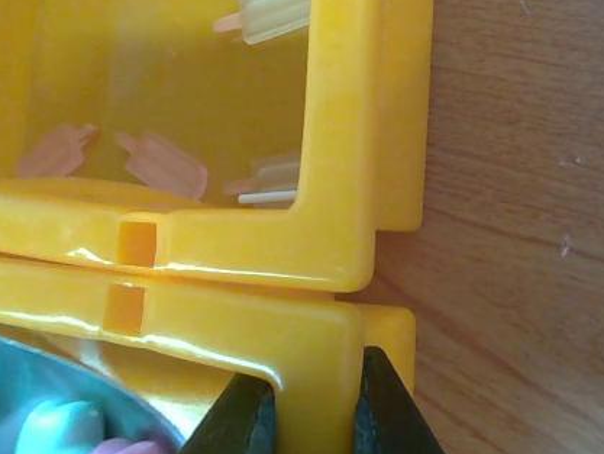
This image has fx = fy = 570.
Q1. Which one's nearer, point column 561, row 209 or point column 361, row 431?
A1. point column 361, row 431

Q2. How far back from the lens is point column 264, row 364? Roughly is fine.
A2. 0.08 m

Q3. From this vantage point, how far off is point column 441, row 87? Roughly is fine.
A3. 0.14 m

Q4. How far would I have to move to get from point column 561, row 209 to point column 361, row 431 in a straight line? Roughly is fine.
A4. 0.08 m

